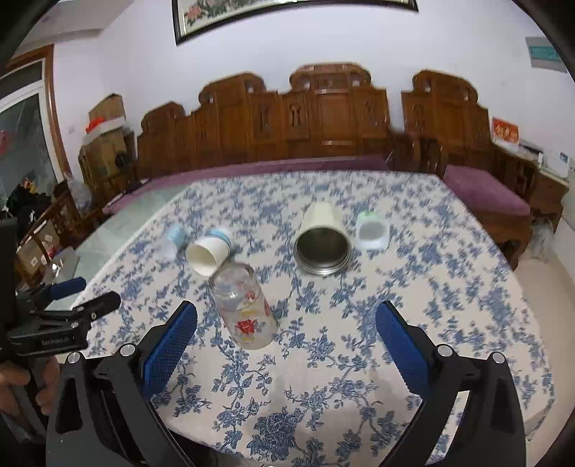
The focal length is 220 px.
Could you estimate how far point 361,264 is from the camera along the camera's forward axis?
0.364 m

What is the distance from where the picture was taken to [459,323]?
22.9 centimetres

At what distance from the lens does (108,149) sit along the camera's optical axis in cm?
137.0

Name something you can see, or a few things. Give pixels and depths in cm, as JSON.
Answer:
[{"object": "small white lid", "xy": [372, 232], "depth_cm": 37.8}]

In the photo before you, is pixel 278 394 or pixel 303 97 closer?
pixel 278 394

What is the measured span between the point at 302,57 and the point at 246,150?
0.772m

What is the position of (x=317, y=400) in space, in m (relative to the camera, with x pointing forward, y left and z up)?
(0.196, -0.034, -0.174)

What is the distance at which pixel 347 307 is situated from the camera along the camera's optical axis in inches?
11.71

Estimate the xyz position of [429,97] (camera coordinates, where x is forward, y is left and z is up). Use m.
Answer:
(0.960, -0.914, 0.926)

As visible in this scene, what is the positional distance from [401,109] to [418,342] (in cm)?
153.5

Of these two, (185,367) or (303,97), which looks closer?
(185,367)

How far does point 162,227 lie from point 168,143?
54.90 inches

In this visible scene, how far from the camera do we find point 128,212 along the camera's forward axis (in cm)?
79.3

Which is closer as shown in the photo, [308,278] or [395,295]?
[395,295]

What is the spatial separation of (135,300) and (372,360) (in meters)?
0.419

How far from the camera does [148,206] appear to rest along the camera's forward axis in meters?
0.779

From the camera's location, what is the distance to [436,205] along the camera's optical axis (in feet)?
1.616

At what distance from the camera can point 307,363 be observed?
237 millimetres
